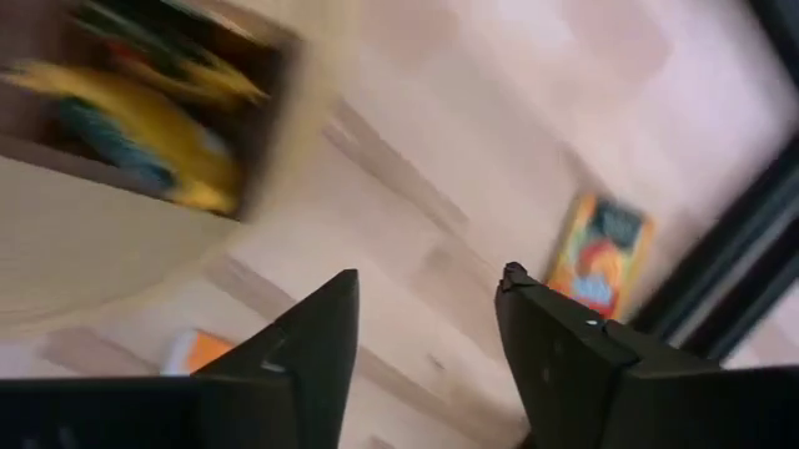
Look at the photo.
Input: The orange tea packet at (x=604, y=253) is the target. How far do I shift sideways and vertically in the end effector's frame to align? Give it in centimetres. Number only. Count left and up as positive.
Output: (-13.3, -6.3)
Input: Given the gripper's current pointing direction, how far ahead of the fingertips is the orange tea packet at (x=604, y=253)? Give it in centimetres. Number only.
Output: 16.2
